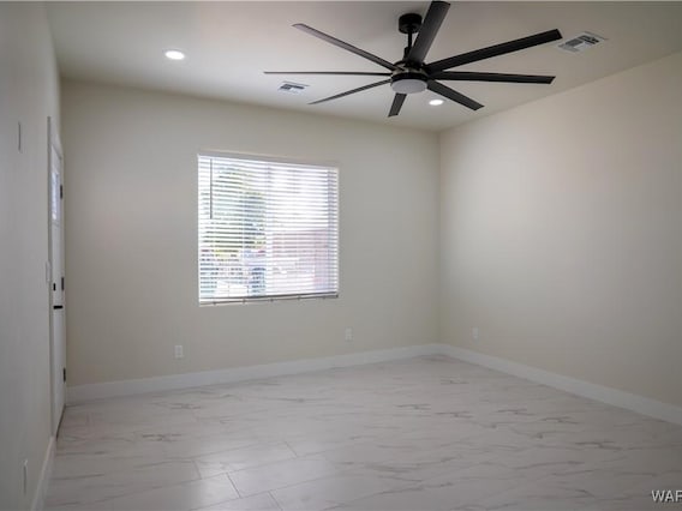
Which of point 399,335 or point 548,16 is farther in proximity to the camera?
point 399,335

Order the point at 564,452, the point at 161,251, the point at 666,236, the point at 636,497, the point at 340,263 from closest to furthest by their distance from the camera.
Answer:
the point at 636,497 → the point at 564,452 → the point at 666,236 → the point at 161,251 → the point at 340,263

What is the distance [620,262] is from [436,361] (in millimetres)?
2409

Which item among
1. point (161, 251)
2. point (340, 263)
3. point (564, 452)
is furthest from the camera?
point (340, 263)

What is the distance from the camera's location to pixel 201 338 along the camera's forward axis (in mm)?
4689

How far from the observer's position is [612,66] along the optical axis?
391 cm

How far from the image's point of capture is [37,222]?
250cm

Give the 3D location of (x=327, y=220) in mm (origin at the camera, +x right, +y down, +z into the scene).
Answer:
(-162, -414, 5463)

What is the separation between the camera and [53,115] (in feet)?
10.8

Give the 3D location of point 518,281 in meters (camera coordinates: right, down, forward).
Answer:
(1.92, 0.28, 5.08)

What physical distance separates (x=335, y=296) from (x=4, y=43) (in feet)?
13.5

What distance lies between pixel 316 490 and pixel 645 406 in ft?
9.63

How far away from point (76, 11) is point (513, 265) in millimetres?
4499

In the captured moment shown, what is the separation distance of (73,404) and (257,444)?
6.34 ft

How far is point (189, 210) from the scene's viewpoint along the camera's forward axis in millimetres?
4621

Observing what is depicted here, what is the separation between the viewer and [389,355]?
5.82m

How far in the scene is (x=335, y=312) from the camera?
5472 mm

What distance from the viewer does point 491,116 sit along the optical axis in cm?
535

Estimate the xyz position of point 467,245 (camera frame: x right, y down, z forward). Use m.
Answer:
(1.55, -0.12, 5.75)

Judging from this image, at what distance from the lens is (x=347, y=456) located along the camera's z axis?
10.1 ft

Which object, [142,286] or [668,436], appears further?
[142,286]

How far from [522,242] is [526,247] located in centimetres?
7

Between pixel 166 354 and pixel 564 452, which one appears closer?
pixel 564 452
